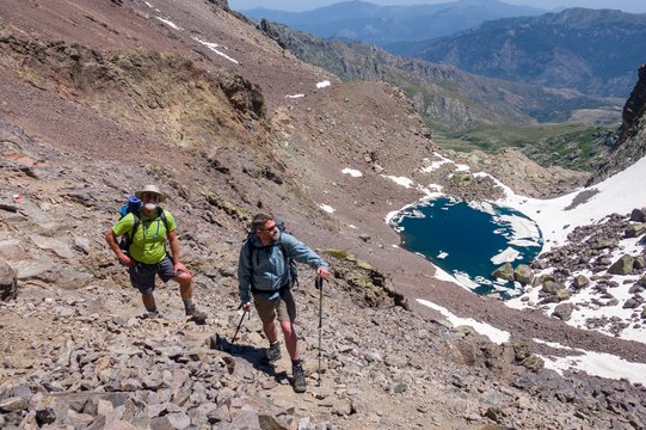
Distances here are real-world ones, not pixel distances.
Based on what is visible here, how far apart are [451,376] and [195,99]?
31044mm

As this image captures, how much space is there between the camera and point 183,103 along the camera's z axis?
39117mm

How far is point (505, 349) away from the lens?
78.5 ft

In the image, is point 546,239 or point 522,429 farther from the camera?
point 546,239

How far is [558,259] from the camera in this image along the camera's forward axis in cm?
4963

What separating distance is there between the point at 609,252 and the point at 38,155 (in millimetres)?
47001

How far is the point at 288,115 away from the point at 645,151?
45242 millimetres

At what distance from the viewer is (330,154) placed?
64426 mm

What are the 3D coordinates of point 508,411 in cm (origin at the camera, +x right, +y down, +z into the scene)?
(482, 511, 1356)

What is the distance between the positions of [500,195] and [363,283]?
5054 centimetres

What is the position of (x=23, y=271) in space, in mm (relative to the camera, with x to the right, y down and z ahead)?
(-7141, 1348, 12239)

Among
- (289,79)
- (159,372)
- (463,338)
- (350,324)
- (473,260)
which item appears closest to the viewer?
(159,372)

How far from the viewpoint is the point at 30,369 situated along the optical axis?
8352 millimetres

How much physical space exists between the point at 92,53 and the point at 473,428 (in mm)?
32817

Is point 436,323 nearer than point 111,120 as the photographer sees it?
Yes

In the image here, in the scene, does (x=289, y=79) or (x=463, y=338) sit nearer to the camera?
(x=463, y=338)

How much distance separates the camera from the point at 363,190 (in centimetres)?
6174

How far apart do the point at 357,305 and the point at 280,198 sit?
63.1 feet

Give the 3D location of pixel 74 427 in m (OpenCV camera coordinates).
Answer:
(-3.32, 2.83, 6.91)

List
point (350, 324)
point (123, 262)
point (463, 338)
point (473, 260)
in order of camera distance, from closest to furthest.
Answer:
point (123, 262), point (350, 324), point (463, 338), point (473, 260)

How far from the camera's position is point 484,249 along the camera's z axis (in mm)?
55263

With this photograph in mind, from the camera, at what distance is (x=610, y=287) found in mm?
42076

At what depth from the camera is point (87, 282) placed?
43.9 feet
